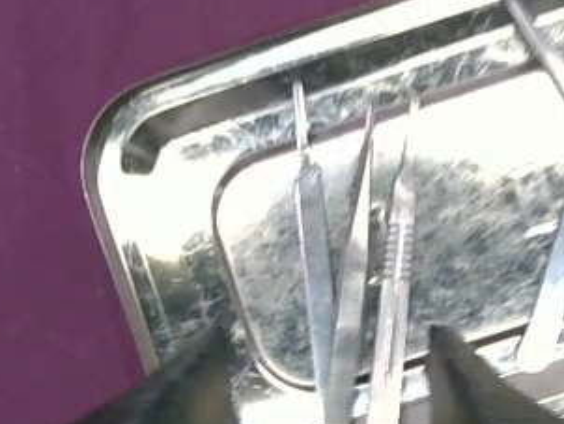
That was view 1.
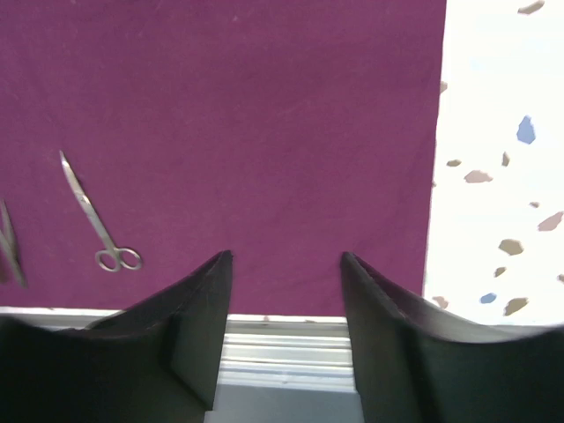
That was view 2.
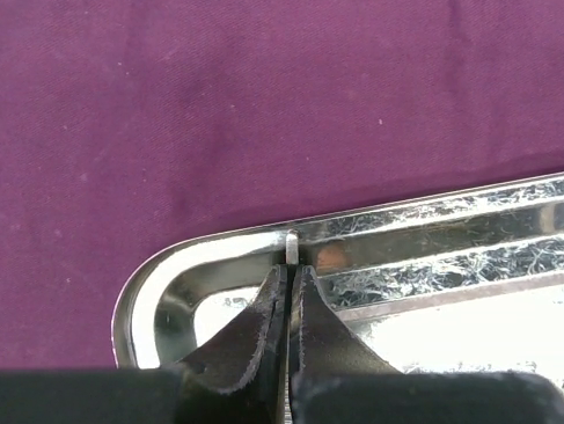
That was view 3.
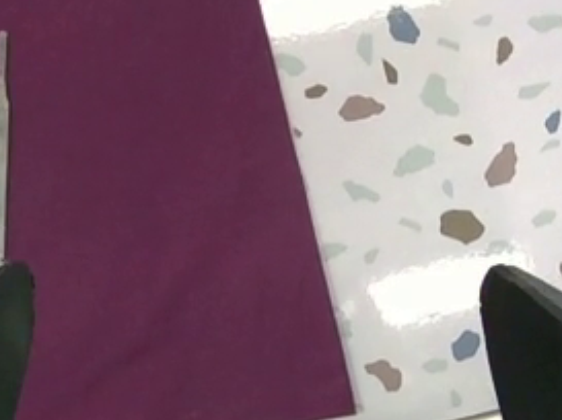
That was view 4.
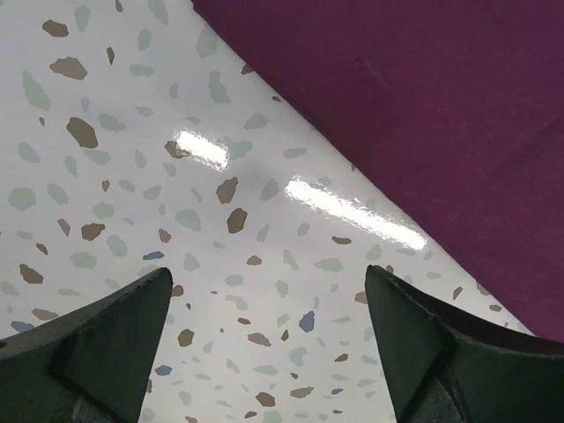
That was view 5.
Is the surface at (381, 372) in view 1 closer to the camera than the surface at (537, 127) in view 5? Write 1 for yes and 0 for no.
0
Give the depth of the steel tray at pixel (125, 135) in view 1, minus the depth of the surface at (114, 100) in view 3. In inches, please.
5.1 inches
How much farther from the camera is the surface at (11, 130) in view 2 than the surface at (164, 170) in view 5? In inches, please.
3.3 inches
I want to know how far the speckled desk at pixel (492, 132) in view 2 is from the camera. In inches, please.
9.8 inches
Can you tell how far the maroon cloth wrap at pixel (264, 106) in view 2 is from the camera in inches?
10.3 inches
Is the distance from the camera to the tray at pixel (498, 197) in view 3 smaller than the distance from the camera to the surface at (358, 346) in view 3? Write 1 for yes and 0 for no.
0
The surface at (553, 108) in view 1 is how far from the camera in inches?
10.0 inches
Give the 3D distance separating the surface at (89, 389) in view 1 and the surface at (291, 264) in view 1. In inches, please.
3.6 inches
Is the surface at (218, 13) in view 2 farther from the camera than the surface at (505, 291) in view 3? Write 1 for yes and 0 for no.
1
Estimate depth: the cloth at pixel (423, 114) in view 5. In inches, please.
8.1 inches
